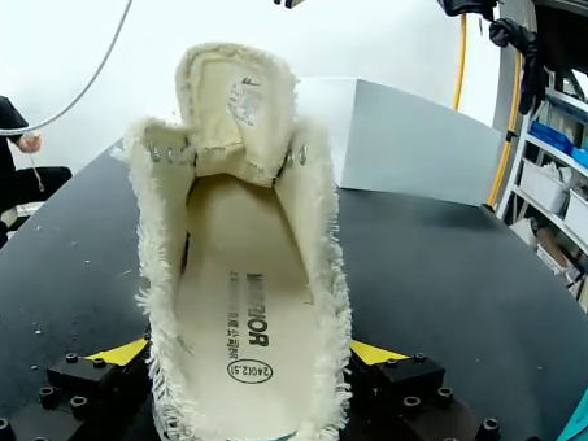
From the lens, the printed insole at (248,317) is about 110mm away.
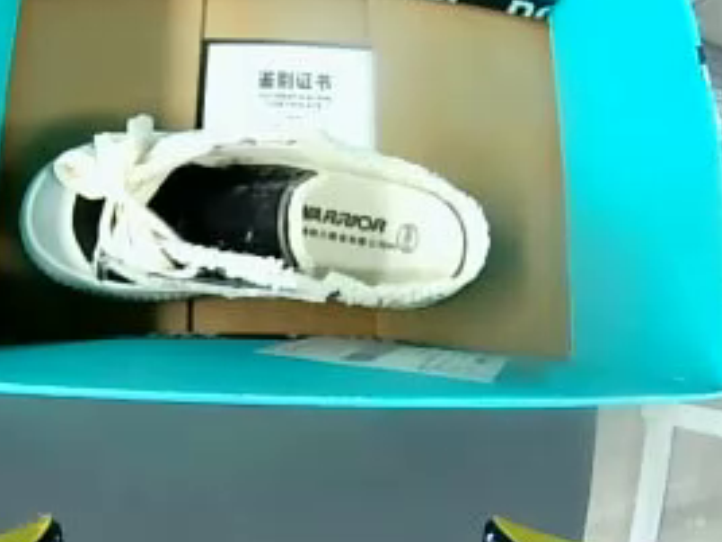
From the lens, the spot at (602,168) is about 334mm away.
